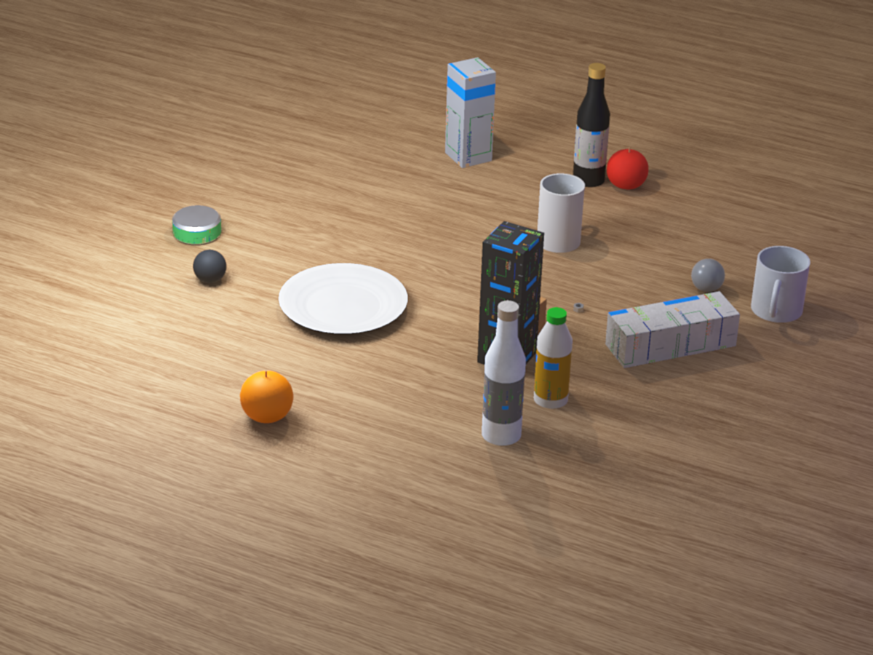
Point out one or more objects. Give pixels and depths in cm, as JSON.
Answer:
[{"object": "bottle", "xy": [592, 130], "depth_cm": 357.5}]

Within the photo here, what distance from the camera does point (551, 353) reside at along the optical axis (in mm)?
3005

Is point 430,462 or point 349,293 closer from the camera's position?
point 430,462

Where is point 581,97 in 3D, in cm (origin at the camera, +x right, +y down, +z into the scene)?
(28.9, -45.8, 394.0)

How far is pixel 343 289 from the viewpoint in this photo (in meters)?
3.323

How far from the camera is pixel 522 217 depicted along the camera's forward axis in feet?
11.628

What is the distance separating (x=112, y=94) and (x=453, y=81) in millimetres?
725

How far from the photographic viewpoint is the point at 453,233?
349.2 centimetres

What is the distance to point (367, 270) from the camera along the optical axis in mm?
3350

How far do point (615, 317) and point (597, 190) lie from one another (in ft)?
1.722

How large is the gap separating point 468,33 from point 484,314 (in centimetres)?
123.0

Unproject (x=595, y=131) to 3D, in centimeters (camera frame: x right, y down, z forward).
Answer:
(28.8, -35.5, 357.6)

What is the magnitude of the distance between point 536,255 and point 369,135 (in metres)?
0.824

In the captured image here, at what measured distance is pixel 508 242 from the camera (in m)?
3.033

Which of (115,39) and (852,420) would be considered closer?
(852,420)

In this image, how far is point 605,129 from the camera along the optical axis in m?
3.585

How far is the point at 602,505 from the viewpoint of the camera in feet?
9.402

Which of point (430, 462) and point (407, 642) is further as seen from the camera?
point (430, 462)
